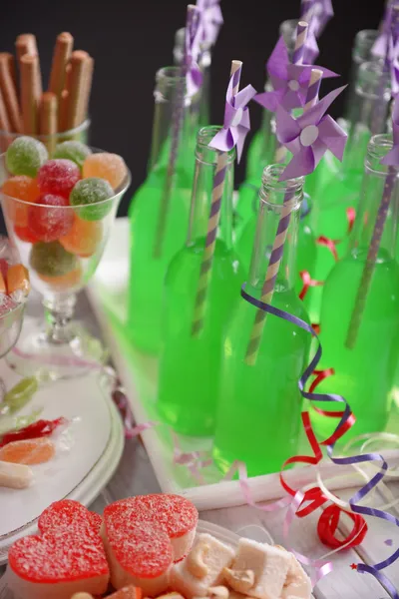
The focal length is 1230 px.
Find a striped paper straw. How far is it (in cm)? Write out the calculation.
Position in the image: (277, 243)
Edge pixels: (249, 364), (317, 69)
Size in the image = sqrt((317 - 249)^2 + (364 - 69)^2) = 303 px
Real size: about 17.8 cm
Depth = focal length * real size / size in the image = 1230 * 17.8 / 303 = 72.3 cm
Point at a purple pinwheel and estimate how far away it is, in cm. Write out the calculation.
Position in the image: (310, 137)
Edge pixels: (283, 180), (343, 86)
Size in the image = sqrt((343 - 283)^2 + (180 - 86)^2) = 112 px
Real size: about 6.3 cm
Depth = focal length * real size / size in the image = 1230 * 6.3 / 112 = 69.2 cm
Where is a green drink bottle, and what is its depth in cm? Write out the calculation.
Position in the image: (279, 350)
Edge pixels: (252, 473), (282, 168)
Size in the image = sqrt((282 - 252)^2 + (473 - 168)^2) = 306 px
Real size: about 18.9 cm
Depth = focal length * real size / size in the image = 1230 * 18.9 / 306 = 76.0 cm
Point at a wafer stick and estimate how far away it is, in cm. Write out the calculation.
Position in the image: (30, 93)
Edge pixels: (28, 54), (30, 134)
Size in the image = sqrt((30 - 28)^2 + (134 - 54)^2) = 80 px
Real size: about 5.6 cm
Depth = focal length * real size / size in the image = 1230 * 5.6 / 80 = 86.1 cm
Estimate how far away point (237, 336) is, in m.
0.754
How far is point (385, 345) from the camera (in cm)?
78.5
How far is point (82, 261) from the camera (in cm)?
83.3
